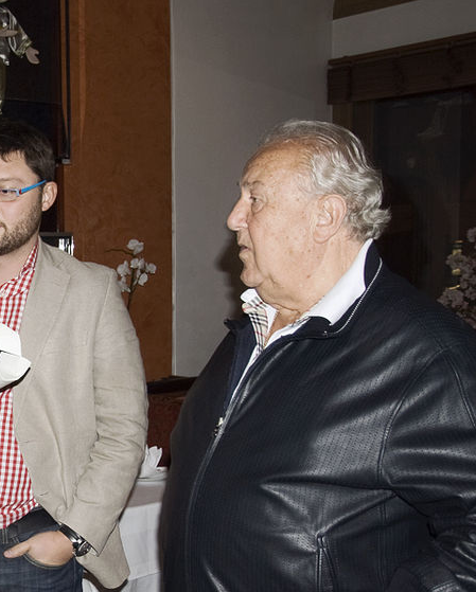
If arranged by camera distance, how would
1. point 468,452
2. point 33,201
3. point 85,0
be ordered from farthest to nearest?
point 85,0
point 33,201
point 468,452

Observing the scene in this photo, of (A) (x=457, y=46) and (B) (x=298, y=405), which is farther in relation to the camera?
(A) (x=457, y=46)

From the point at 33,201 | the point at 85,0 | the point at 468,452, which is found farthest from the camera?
the point at 85,0

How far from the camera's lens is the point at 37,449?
6.54 feet

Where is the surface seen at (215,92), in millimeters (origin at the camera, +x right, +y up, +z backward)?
(-138, 1237, -5749)

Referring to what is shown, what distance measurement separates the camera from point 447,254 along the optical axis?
603 cm

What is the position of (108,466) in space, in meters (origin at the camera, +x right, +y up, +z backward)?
(-0.29, -0.38, -2.06)

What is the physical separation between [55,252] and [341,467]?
113 centimetres

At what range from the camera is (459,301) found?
5503 mm

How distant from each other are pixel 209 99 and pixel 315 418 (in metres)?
4.55

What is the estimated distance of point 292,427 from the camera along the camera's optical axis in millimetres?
1416

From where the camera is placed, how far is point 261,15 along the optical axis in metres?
5.96

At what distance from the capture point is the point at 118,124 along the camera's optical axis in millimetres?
5266

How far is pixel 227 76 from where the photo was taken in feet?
19.0

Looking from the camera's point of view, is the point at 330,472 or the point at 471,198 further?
the point at 471,198

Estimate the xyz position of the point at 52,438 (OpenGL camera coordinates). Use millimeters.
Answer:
(-410, -316, -2013)

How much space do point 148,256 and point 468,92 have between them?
2235 mm

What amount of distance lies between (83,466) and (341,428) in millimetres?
892

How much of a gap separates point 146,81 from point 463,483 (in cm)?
444

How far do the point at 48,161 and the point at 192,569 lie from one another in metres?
1.07

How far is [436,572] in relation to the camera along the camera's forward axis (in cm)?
129

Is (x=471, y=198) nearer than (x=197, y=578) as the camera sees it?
No

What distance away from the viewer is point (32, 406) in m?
2.01
